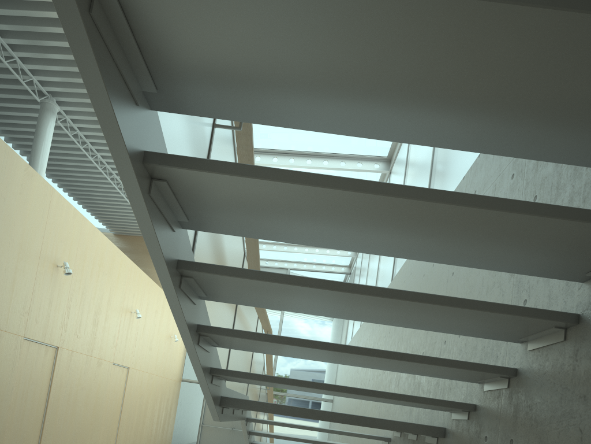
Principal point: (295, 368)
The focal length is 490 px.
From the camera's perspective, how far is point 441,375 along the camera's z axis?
2.63 metres

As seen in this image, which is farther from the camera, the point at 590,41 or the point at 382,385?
the point at 382,385

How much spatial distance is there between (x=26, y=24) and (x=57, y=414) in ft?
16.6

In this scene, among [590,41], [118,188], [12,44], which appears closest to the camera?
[590,41]

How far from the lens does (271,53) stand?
1.10 meters

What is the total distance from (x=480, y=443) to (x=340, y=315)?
1.07 m

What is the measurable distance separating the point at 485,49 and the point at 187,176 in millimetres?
819

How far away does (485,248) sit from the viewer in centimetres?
164

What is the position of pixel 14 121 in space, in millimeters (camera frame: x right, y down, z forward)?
(-4182, -3678, 7288)

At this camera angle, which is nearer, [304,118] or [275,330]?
[304,118]

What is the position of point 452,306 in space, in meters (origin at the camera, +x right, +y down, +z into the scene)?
(0.58, -0.23, 1.82)

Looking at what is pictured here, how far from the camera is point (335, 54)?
1077mm

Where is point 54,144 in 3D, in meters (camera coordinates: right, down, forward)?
(-3.90, -3.63, 7.94)

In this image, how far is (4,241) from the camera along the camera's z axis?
5.78 m

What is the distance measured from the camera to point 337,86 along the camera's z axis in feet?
3.87

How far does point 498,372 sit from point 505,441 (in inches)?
13.0

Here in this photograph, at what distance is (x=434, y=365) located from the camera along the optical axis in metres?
2.30

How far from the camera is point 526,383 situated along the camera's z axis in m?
2.17

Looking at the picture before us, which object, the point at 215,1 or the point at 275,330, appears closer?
the point at 215,1

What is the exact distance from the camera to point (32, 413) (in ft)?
22.9

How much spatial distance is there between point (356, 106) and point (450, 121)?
0.80ft

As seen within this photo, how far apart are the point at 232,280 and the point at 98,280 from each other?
7.34 m

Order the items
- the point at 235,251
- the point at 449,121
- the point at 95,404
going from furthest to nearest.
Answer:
the point at 95,404, the point at 235,251, the point at 449,121
